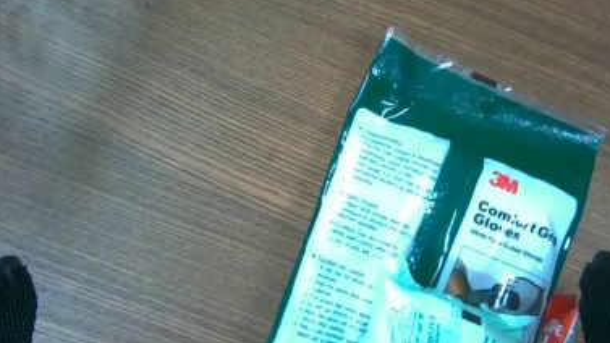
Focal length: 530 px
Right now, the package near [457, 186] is nineteen centimetres from the gripper tips.
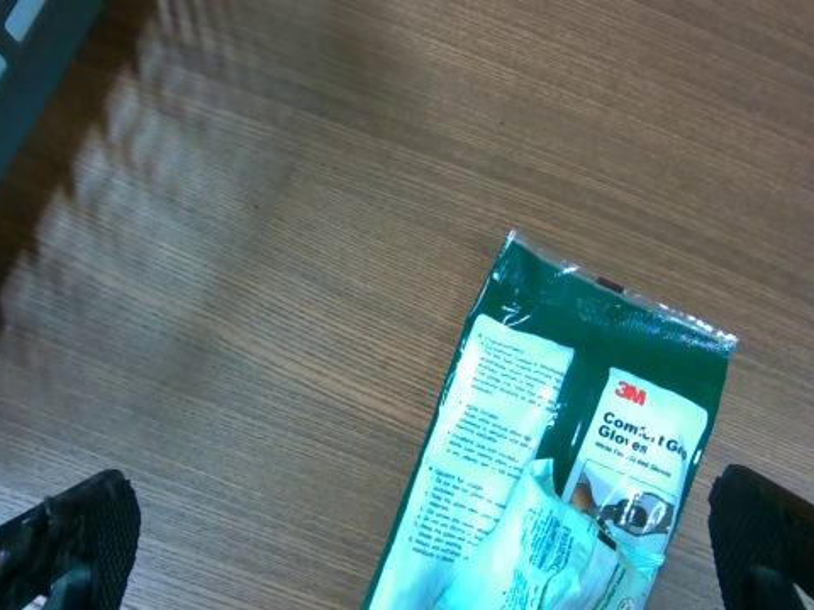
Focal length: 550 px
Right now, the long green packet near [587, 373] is nineteen centimetres from the gripper tips.
